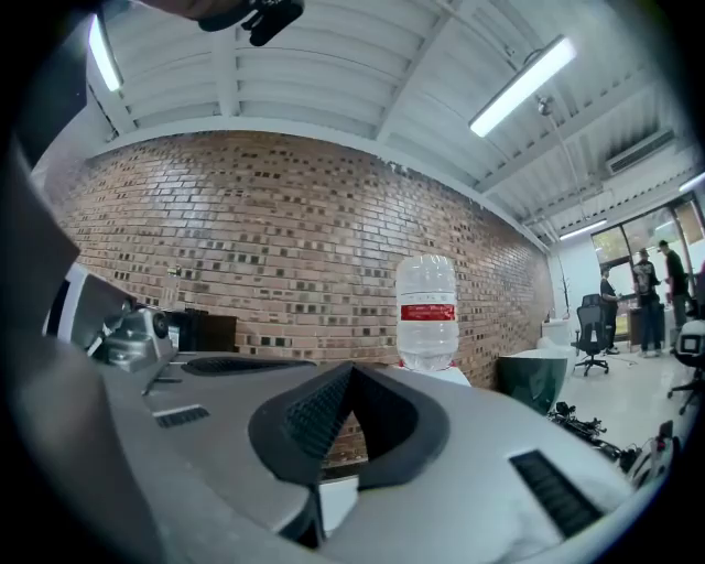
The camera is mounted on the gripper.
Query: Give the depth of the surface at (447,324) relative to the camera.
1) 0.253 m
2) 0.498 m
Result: 2
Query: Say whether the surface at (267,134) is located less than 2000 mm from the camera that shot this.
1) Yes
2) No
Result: 1
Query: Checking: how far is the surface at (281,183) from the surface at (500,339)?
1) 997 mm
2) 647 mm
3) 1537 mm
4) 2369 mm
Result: 4
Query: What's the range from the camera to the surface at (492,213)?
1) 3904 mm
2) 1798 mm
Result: 2
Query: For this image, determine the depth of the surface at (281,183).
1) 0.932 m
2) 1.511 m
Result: 1
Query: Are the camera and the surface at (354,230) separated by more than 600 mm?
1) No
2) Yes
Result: 2
